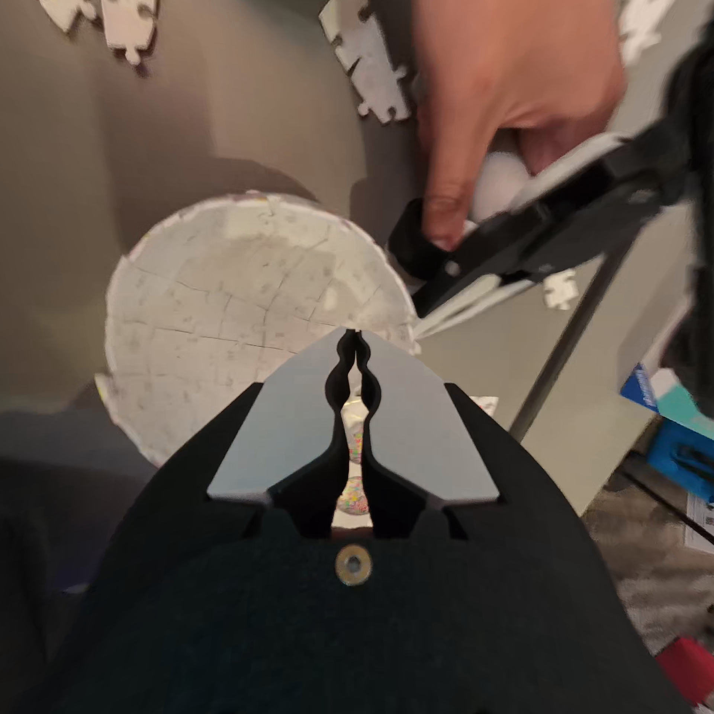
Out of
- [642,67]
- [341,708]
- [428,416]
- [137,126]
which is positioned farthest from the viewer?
[642,67]

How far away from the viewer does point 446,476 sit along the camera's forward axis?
0.221 feet

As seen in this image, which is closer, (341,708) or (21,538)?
(341,708)

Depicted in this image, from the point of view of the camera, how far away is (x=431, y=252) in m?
0.139

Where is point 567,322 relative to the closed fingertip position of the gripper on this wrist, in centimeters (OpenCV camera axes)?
(18.4, -2.0, 11.9)

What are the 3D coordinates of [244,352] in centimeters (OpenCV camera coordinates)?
(-6.9, -0.3, 18.4)

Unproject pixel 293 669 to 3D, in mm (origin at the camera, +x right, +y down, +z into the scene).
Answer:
(-8, 41, 39)

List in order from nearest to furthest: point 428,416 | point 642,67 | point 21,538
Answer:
1. point 428,416
2. point 642,67
3. point 21,538

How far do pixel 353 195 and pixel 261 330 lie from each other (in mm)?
103

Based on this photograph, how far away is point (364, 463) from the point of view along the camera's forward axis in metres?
0.075

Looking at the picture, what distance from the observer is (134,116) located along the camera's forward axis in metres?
0.153

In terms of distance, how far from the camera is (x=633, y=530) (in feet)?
5.730

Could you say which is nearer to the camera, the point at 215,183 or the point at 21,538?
the point at 215,183

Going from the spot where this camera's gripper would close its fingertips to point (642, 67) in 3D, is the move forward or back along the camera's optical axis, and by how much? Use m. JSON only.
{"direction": "forward", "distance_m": 0.054}

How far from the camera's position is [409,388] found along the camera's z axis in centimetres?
9.2

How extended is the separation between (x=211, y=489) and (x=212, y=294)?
0.366ft

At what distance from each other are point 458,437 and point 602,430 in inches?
13.84

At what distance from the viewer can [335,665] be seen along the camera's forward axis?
0.039m

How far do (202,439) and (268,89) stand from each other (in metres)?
0.186

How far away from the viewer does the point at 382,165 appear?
18.6 cm

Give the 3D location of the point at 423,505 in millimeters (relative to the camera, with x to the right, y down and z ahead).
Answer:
(14, 32, 64)

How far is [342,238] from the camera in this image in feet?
0.409

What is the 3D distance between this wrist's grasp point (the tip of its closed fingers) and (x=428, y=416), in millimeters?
69

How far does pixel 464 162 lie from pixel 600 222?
5.6 centimetres

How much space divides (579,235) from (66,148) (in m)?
0.243

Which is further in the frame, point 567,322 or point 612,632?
point 567,322

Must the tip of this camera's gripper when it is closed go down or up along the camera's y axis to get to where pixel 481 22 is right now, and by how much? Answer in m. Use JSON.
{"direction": "up", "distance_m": 0.098}
